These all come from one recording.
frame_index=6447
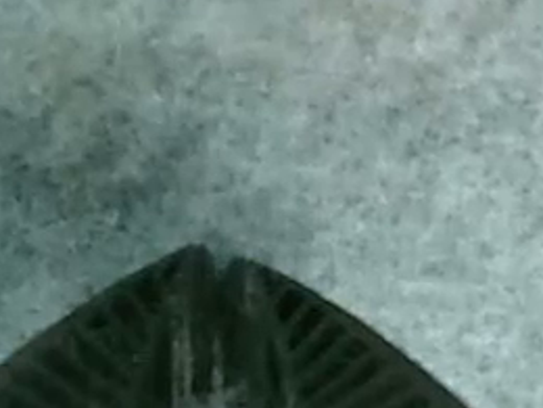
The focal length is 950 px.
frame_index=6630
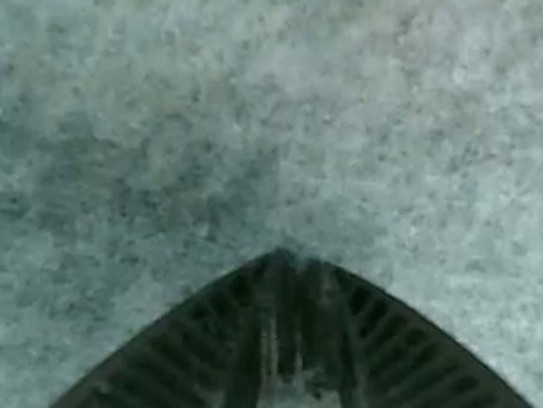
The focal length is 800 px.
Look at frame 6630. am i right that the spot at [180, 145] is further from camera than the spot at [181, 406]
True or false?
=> true
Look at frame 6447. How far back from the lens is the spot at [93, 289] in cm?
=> 14.3
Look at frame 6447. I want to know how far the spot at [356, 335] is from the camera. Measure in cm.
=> 11.2
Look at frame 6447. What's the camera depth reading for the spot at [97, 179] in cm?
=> 14.1
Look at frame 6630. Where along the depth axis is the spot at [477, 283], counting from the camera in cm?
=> 15.2
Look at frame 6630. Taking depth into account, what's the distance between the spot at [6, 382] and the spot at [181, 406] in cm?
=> 7.7
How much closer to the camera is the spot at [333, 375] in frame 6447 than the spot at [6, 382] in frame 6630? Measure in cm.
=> 5.4
